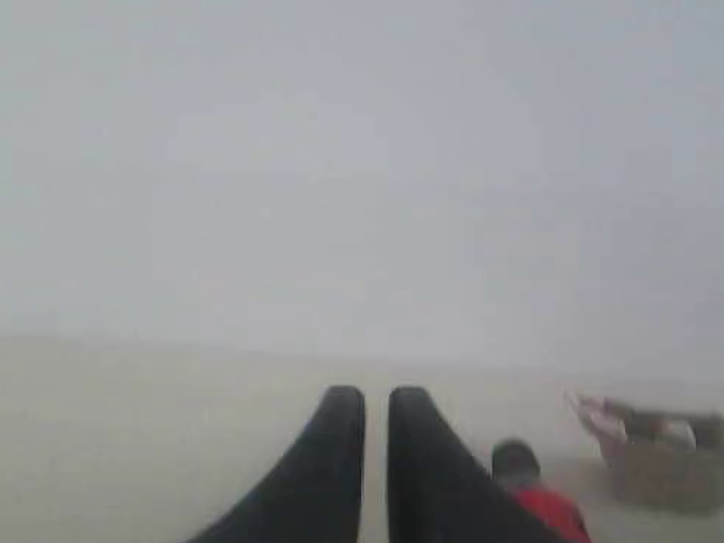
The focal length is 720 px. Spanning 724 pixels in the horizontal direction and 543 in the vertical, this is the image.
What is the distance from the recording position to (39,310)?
741 mm

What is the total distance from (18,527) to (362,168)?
1.251 feet

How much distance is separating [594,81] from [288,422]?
1.291ft

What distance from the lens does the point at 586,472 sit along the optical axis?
572 mm

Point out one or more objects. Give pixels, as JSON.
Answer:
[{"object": "red-labelled bottle", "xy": [547, 509]}]

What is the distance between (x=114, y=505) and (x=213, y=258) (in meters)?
0.25

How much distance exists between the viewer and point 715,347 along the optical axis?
68.4 centimetres

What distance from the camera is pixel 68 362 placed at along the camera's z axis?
2.440ft

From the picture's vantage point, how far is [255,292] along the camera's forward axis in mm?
708

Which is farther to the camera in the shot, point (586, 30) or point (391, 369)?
point (391, 369)

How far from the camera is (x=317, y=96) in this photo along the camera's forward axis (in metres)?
0.63

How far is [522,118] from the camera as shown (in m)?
0.63

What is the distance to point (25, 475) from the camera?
553 mm

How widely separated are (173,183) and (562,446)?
41.7 cm

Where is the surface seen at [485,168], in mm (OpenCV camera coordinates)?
(110, -91, 643)

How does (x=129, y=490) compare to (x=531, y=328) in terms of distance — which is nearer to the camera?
(x=129, y=490)

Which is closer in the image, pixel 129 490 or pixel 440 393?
pixel 129 490

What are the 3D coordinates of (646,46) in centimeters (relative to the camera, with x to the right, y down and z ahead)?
(23.7, -18.7, 60.1)
